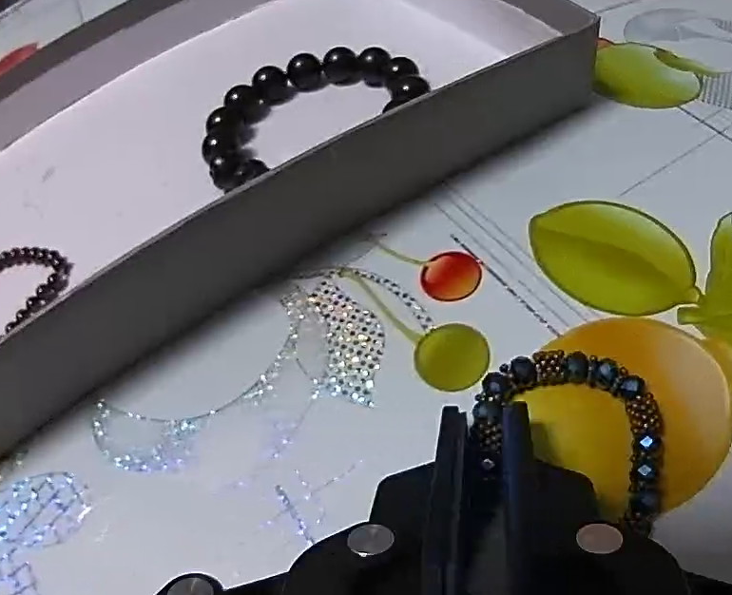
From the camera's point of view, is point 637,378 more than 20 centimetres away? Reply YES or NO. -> NO
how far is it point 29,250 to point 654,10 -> 30.3 centimetres
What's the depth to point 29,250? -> 19.6 centimetres
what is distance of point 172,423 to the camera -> 14.8 centimetres
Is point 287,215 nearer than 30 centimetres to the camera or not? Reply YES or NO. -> YES
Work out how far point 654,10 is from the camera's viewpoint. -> 24.4 centimetres
